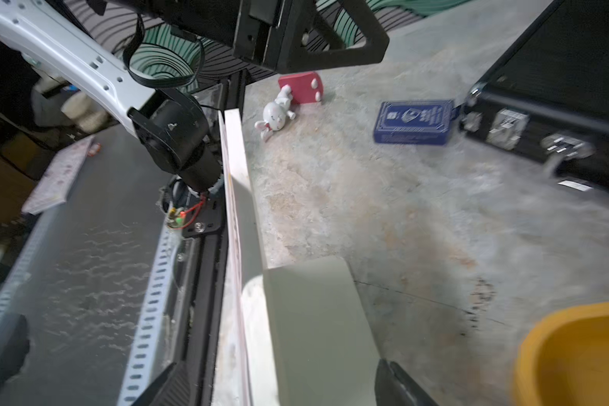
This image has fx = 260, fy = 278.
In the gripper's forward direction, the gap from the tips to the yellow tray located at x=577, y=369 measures 7.2 cm.
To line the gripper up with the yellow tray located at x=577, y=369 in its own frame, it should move 22.9 cm to the right and 9.0 cm down.
